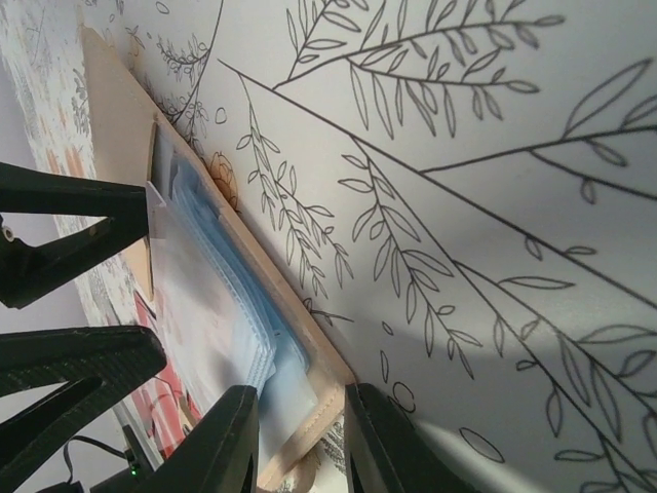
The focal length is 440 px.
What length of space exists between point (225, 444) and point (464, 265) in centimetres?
4.4

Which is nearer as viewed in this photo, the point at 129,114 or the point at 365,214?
the point at 365,214

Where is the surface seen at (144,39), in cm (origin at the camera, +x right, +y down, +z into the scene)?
(-5.9, -6.6, 13.7)

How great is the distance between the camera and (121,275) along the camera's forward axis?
0.298 metres

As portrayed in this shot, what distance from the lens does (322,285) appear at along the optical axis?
0.314 feet

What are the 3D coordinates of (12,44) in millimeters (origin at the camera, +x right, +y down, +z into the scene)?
(-321, -205, 424)

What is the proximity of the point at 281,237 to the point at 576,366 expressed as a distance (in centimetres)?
6.6

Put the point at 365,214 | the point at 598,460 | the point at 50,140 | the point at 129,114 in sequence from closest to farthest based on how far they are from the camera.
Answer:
the point at 598,460
the point at 365,214
the point at 129,114
the point at 50,140

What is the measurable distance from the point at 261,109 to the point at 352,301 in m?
0.045

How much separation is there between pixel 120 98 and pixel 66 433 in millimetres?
115

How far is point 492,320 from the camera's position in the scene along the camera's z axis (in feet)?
0.208

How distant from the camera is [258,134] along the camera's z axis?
0.323 ft

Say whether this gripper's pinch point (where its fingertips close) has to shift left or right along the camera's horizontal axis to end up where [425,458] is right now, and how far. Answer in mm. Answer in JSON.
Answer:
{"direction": "right", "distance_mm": 18}

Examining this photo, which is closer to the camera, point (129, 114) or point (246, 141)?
point (246, 141)

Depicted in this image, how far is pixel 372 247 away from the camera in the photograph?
0.259ft

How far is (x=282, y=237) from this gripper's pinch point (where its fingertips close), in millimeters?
38

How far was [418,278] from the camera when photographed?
0.072m

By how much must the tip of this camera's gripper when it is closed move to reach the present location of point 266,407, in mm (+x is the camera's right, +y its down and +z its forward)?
(-13, 9, 24)

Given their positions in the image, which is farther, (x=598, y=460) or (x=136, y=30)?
(x=136, y=30)

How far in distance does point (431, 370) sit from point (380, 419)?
0.012 metres

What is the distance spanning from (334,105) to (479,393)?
0.172 feet

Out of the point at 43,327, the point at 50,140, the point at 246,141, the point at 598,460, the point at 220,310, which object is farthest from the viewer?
the point at 43,327

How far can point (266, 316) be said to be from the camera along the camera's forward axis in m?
0.105

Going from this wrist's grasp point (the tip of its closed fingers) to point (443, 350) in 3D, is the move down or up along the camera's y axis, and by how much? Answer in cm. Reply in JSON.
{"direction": "up", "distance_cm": 1.8}

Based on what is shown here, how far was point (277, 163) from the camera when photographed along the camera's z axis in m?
0.095

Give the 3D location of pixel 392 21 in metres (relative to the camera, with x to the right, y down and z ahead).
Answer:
(0.009, -0.031, 0.061)

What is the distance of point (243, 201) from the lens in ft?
0.374
